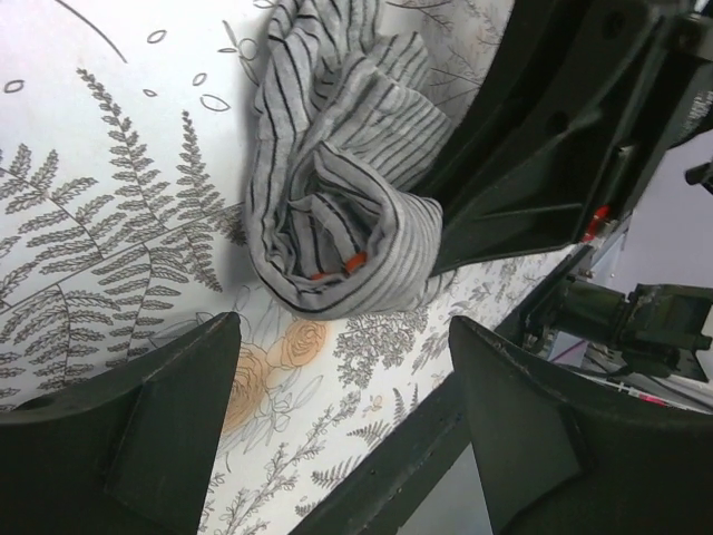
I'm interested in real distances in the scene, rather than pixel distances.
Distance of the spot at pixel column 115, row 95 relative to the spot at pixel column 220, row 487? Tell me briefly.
Looks like 15.7 centimeters.
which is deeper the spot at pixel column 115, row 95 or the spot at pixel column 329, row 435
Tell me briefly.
Probably the spot at pixel column 329, row 435.
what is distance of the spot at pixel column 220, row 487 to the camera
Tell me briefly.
Roughly 18.7 centimeters from the viewpoint.
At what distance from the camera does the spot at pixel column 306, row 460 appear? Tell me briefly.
Maybe 22.9 centimeters.
